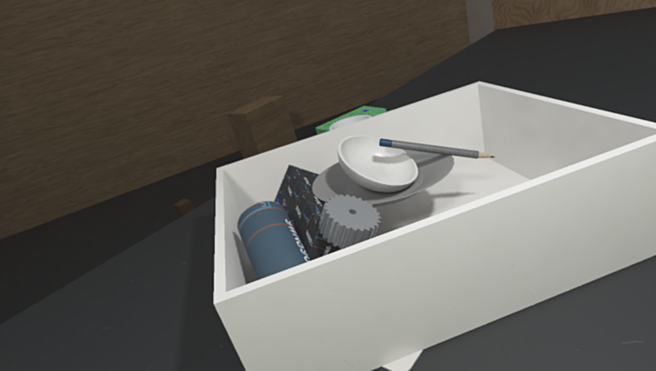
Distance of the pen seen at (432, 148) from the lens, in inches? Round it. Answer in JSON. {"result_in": 19}
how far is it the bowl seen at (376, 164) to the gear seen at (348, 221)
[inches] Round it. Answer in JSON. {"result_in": 6}
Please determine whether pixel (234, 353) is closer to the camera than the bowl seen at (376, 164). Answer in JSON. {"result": true}
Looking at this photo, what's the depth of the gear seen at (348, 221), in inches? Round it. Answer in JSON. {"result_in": 14}
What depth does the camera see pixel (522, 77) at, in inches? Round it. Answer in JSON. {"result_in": 38}
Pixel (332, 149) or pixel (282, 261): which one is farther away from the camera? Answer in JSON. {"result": "pixel (332, 149)"}
